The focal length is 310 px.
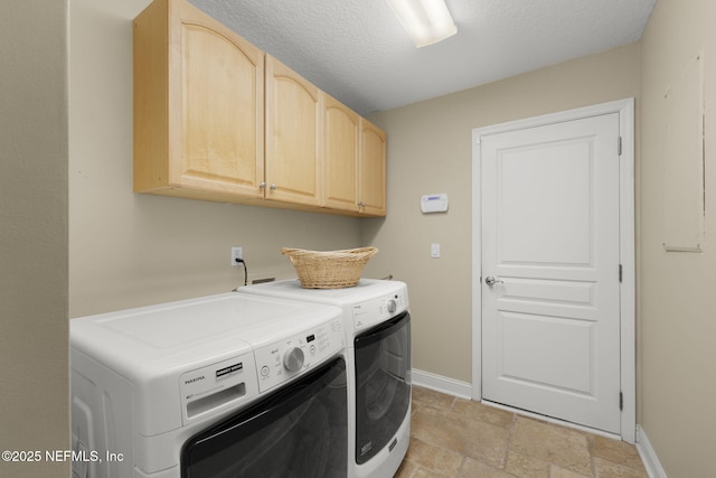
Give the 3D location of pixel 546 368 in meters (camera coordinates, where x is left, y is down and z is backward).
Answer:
(-1.28, 0.88, -2.08)

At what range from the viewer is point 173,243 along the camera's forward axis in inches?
60.4

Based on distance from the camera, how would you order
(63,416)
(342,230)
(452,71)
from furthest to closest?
(342,230) → (452,71) → (63,416)

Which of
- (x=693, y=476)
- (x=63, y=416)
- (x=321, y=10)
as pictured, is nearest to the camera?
(x=63, y=416)

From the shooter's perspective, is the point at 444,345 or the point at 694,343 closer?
the point at 694,343

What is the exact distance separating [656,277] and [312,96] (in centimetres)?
212

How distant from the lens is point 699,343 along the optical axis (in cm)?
110

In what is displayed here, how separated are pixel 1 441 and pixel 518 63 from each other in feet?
8.66

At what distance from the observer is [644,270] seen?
1.75 metres

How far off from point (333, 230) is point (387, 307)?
1.25 meters

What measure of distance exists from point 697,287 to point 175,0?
89.1 inches

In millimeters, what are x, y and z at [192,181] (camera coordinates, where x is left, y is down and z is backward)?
(689, -238, -1275)

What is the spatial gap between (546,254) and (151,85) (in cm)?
240

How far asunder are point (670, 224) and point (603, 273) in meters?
0.63

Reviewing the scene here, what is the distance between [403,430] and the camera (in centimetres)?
159

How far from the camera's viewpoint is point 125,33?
1.35 metres

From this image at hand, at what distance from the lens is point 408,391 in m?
1.68

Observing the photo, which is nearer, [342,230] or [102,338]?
[102,338]

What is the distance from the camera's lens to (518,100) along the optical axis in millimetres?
2180

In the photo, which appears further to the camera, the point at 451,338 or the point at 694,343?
the point at 451,338

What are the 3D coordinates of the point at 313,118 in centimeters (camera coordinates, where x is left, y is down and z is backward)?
(27, -74, -188)

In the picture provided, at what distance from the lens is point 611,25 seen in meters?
1.68

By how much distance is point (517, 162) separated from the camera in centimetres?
217
